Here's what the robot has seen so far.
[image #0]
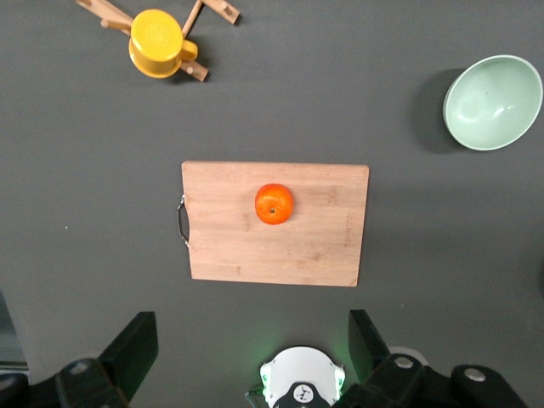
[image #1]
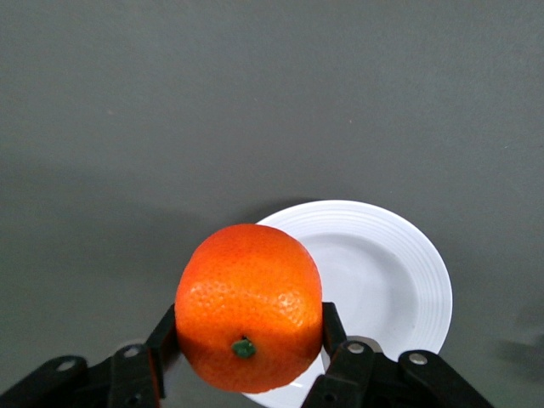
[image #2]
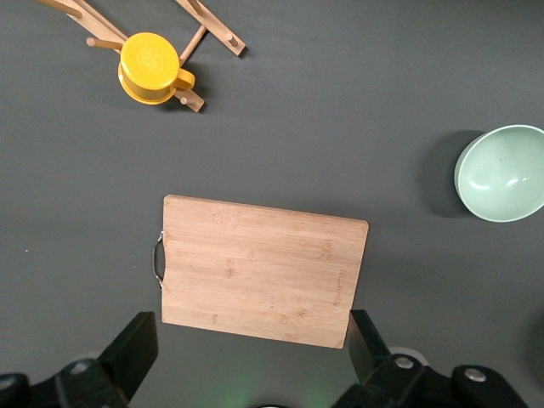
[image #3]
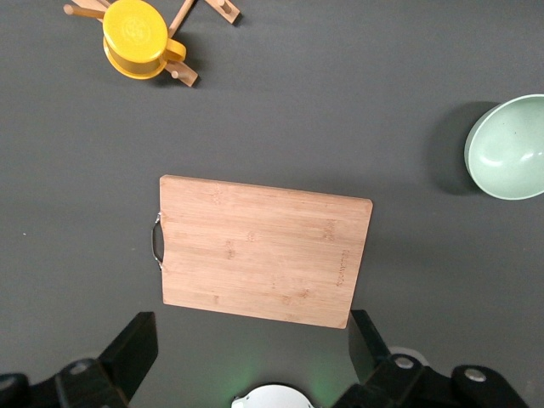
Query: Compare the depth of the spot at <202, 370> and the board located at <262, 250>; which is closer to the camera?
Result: the board located at <262, 250>
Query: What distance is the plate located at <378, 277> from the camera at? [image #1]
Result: ~30.2 cm
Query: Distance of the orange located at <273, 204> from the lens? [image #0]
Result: ~54.3 cm
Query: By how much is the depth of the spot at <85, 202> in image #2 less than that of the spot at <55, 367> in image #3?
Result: 12.8 cm
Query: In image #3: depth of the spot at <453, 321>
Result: ~56.9 cm
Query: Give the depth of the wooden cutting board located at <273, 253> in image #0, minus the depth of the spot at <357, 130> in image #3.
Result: 15.8 cm
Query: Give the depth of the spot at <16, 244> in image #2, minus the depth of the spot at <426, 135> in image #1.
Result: 30.4 cm
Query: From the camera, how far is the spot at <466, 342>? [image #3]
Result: ~58.1 cm
